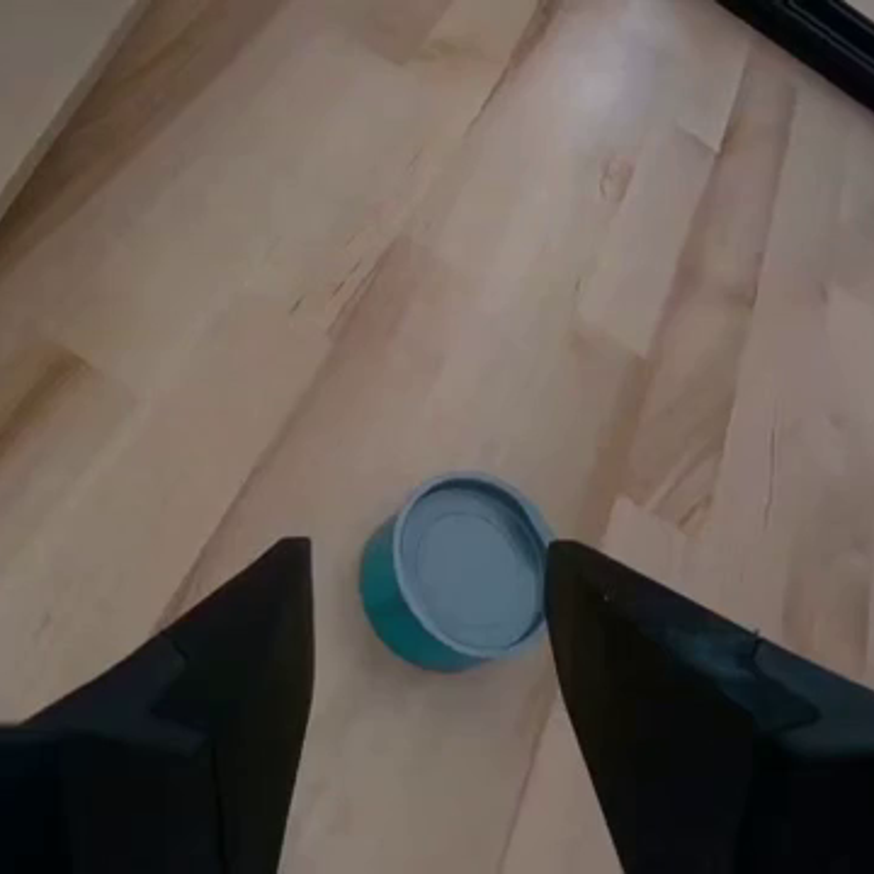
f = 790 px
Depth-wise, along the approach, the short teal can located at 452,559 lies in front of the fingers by 14.9 centimeters.
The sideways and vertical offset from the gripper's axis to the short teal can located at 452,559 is 1.8 centimeters to the right and 7.6 centimeters down.
